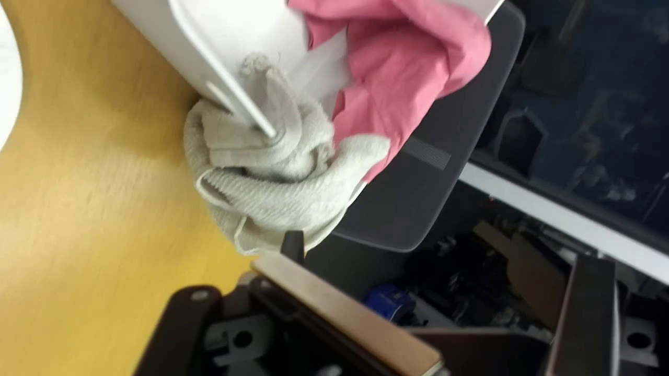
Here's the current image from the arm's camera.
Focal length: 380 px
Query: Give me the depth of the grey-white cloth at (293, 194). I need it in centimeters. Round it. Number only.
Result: 30
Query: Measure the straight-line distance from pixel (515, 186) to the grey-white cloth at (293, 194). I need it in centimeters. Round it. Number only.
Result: 217
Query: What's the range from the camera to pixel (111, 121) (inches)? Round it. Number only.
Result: 13
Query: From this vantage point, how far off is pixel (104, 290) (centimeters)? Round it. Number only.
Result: 43
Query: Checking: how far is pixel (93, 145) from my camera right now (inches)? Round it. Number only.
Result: 13
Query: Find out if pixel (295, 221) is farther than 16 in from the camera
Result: No
